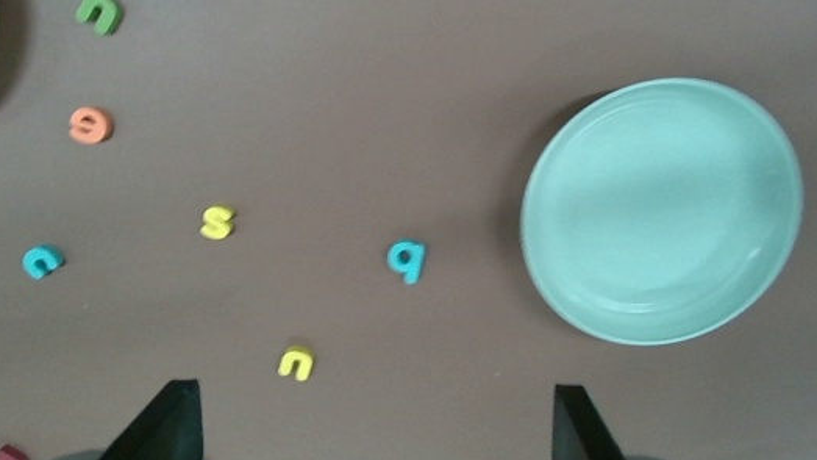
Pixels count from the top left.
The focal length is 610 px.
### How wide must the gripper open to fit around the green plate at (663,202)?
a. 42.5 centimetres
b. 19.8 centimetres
b.

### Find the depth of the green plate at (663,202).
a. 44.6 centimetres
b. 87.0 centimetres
a.

